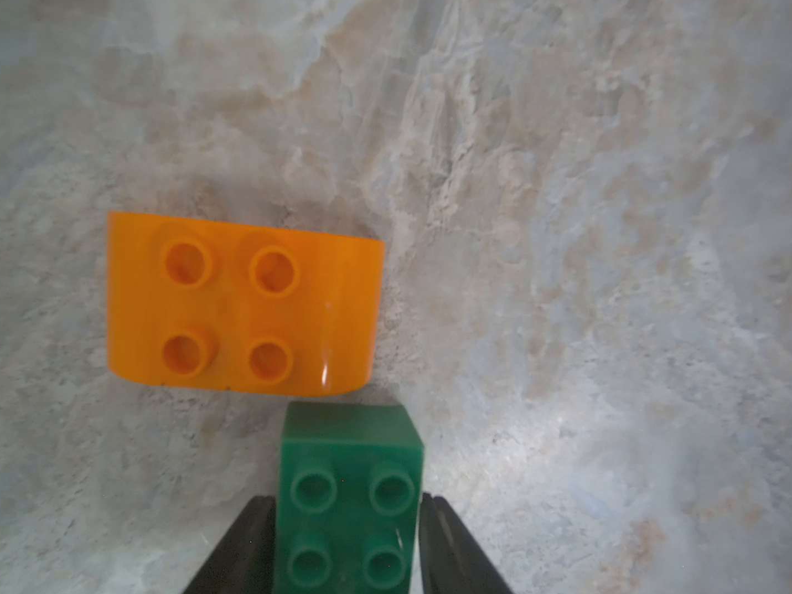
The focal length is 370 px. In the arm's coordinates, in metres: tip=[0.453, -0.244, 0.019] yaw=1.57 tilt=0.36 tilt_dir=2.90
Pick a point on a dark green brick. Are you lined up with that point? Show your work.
Dark green brick: at (350, 468)
Spot straight below the gripper: (350, 510)
Offset right in the picture ≈ -0.001 m
Offset up in the picture ≈ 0.020 m
Picture right, in the arm's axes = (cos(yaw), sin(yaw)) = (cos(1.57), sin(1.57)) = (0.001, 1.000)
Picture up, in the arm's axes = (-sin(yaw), cos(yaw)) = (-1.000, 0.001)
Move = offset right × picture right + offset up × picture up = -0.001 × (0.001, 1.000) + 0.020 × (-1.000, 0.001) = (-0.020, -0.001) m
Goal = tip + move = (0.453, -0.244) + (-0.020, -0.001) = (0.433, -0.245) m
Distance to move = √((-0.020)² + (-0.001)²) = 0.02002 m
Lined up (within 0.02 m)? 0.02002 ≥ 0.02, so no
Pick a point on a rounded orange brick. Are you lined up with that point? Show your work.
Rounded orange brick: at (240, 301)
Spot straight below the gripper: (350, 510)
Offset right in the picture ≈ -0.022 m
Offset up in the picture ≈ 0.053 m
Picture right, in the arm's axes = (cos(yaw), sin(yaw)) = (cos(1.57), sin(1.57)) = (0.001, 1.000)
Picture up, in the arm's axes = (-sin(yaw), cos(yaw)) = (-1.000, 0.001)
Move = offset right × picture right + offset up × picture up = -0.022 × (0.001, 1.000) + 0.053 × (-1.000, 0.001) = (-0.053, -0.022) m
Goal = tip + move = (0.453, -0.244) + (-0.053, -0.022) = (0.400, -0.266) m
Distance to move = √((-0.053)² + (-0.022)²) = 0.057 m
Lined up (within 0.02 m)? 0.057 ≥ 0.02, so no
